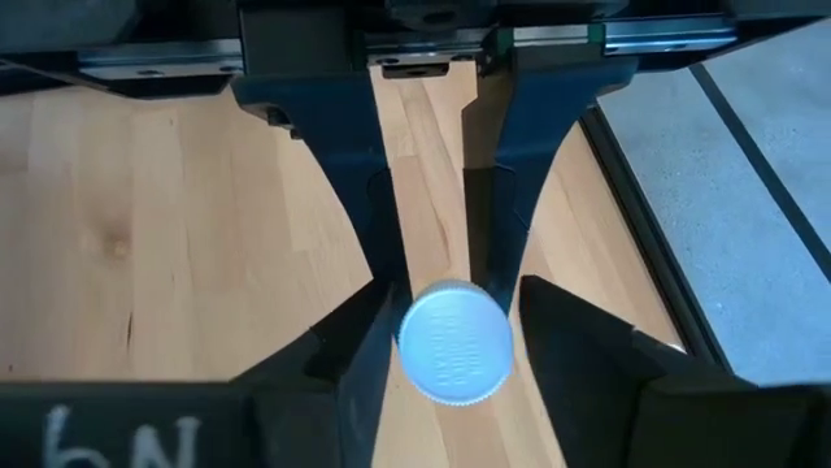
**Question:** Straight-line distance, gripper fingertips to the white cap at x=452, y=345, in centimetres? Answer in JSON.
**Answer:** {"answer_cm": 1.9}

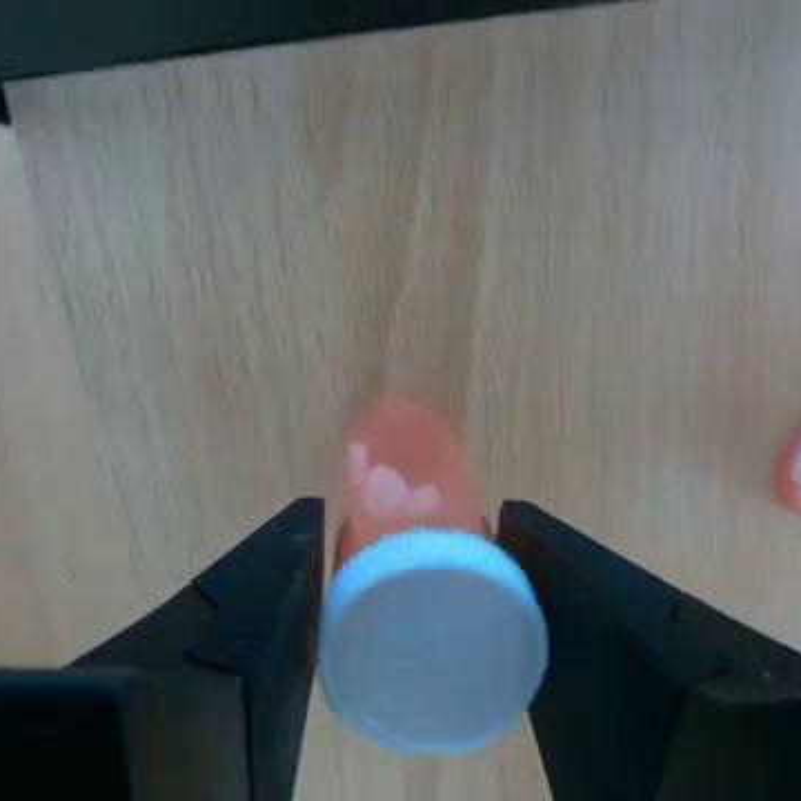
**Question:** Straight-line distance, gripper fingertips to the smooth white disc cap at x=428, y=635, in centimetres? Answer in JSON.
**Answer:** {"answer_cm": 2.8}

